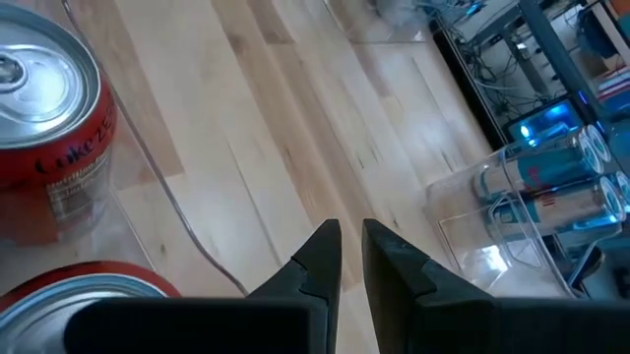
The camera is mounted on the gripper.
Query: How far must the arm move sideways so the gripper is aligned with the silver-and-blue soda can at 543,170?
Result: 26.2 cm to the right.
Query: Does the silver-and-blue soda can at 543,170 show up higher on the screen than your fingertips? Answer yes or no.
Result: Yes.
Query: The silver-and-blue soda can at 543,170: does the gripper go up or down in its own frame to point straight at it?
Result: Down.
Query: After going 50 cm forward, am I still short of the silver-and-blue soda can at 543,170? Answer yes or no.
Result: No.
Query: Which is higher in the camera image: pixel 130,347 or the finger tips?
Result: The finger tips.
